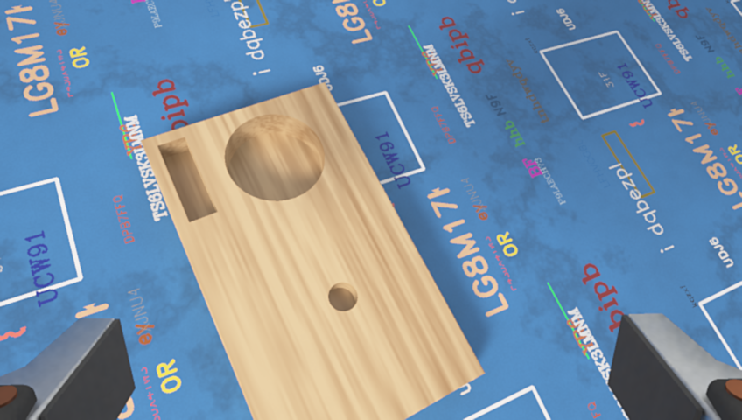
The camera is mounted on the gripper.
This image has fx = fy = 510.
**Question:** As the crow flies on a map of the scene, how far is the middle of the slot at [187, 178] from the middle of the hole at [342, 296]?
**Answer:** ~77 mm

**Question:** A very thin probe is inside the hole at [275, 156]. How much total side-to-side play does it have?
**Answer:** ~41 mm

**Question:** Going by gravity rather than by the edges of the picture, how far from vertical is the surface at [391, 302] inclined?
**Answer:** ~90°

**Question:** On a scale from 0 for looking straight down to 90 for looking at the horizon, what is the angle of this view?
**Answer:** ~25°

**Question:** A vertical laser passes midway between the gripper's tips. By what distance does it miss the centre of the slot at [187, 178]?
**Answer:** ~97 mm

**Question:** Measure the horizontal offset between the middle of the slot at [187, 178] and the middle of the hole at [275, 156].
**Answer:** ~36 mm

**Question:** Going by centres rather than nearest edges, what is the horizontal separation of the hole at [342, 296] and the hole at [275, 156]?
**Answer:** ~65 mm

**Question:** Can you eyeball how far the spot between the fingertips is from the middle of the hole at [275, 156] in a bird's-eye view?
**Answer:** ~94 mm

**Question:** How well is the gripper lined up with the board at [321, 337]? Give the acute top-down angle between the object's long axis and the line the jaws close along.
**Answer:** ~63°

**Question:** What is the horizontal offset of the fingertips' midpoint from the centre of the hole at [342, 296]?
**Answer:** ~33 mm

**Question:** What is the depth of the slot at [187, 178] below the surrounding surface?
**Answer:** ~11 mm

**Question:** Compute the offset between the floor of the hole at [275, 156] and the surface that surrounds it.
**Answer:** ~16 mm

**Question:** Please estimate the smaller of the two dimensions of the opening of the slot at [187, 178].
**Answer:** ~11 mm

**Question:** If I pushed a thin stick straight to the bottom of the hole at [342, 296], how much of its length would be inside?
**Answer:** ~8 mm

